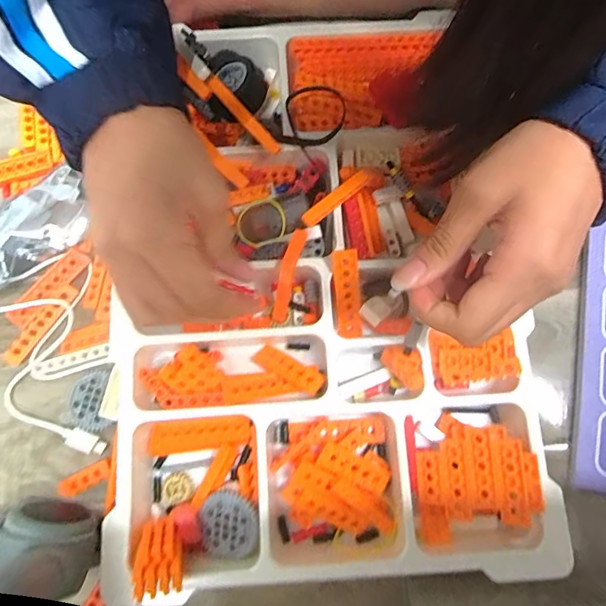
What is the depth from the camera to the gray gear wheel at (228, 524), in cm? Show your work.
Edge pixels: (228, 488), (228, 561)
Actual size parallel to the image plane: about 4.5 cm
Size in the image = 561 - 488 = 73 px
Focal length: about 440 px
Depth = focal length * actual size / size in the image = 440 * 4.5 / 73 = 27.1 cm
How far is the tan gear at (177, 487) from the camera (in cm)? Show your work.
Edge pixels: (177, 471), (177, 505)
Actual size parallel to the image plane: about 2.2 cm
Size in the image = 505 - 471 = 34 px
Depth = focal length * actual size / size in the image = 440 * 2.2 / 34 = 28.5 cm
